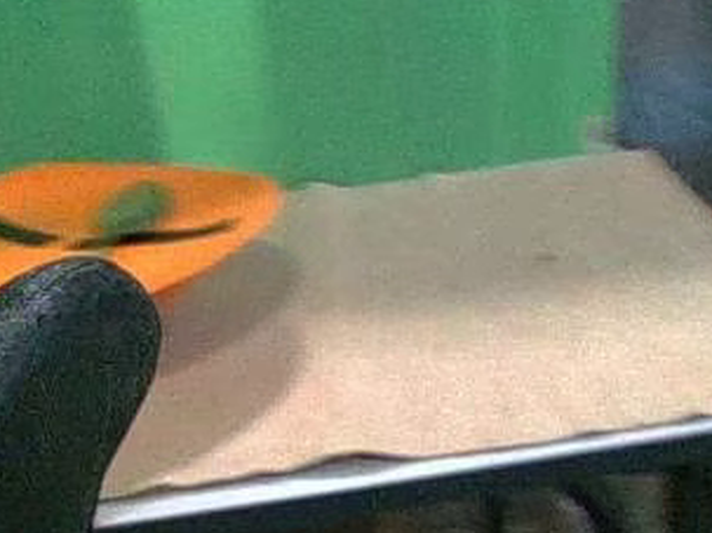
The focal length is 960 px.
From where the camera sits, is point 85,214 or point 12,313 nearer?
point 12,313

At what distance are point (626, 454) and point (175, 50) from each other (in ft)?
1.292

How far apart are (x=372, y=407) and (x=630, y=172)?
303 millimetres

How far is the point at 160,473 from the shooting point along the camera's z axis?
0.413m

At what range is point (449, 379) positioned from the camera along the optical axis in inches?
17.89

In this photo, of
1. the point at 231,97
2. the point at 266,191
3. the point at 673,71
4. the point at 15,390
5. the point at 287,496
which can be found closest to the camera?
the point at 15,390

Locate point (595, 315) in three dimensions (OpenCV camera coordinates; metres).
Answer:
(0.122, 0.025, 0.491)

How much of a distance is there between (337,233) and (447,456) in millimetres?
235

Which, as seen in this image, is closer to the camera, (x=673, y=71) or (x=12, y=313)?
(x=12, y=313)

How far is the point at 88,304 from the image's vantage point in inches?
3.44

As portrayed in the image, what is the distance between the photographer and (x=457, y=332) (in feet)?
1.609

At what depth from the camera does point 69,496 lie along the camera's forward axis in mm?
81

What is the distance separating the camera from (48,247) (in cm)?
50.7

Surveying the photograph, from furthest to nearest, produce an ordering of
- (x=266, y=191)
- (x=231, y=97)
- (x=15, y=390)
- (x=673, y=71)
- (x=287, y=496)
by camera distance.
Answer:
(x=673, y=71) > (x=231, y=97) > (x=266, y=191) > (x=287, y=496) > (x=15, y=390)

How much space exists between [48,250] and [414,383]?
0.206 metres

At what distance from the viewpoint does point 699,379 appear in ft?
1.431

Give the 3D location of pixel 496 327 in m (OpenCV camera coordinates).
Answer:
(0.072, 0.031, 0.492)

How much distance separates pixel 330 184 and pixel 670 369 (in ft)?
1.012

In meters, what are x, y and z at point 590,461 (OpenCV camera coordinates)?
(0.099, 0.082, 0.406)

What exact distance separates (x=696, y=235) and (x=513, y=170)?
0.510 feet

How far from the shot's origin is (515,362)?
0.461 metres

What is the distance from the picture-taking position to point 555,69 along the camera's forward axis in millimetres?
659

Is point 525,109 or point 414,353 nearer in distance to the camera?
point 414,353
